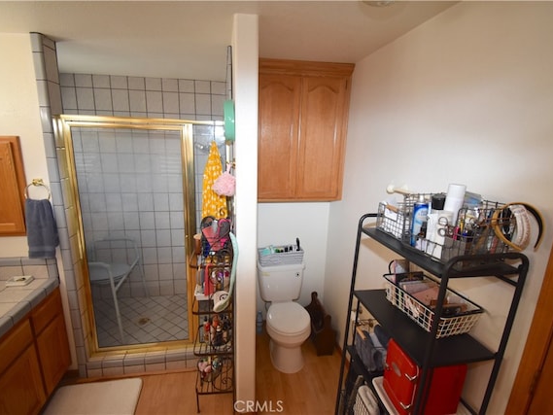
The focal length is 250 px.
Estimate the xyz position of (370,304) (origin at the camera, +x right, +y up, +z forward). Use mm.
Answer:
(449, -464, 1209)

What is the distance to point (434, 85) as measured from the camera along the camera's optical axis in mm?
1192

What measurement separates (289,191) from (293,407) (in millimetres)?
1516

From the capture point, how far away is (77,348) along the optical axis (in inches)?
71.0

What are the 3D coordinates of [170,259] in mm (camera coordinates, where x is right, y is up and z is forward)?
(-1095, -529, 2550)

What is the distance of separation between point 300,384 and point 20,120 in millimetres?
2566

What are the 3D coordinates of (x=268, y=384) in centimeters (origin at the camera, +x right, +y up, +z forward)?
(-6, -132, 187)

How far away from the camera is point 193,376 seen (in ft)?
6.32

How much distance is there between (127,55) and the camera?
1.71 metres

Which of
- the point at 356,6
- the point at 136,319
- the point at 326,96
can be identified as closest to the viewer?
the point at 356,6

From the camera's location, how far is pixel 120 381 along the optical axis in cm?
184

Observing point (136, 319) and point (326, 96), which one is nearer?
point (326, 96)

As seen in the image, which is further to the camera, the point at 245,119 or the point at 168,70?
the point at 168,70

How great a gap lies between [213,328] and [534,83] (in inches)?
78.9

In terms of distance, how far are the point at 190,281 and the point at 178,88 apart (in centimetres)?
171

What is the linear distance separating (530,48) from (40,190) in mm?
2487

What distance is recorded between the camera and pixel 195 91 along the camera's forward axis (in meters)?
2.28

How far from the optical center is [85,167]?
2.05m

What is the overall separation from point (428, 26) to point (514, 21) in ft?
1.41

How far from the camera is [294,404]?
5.67 ft

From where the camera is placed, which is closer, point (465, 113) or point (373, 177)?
point (465, 113)

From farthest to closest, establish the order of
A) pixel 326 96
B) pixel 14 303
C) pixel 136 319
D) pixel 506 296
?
pixel 136 319, pixel 326 96, pixel 14 303, pixel 506 296

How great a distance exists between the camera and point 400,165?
143cm
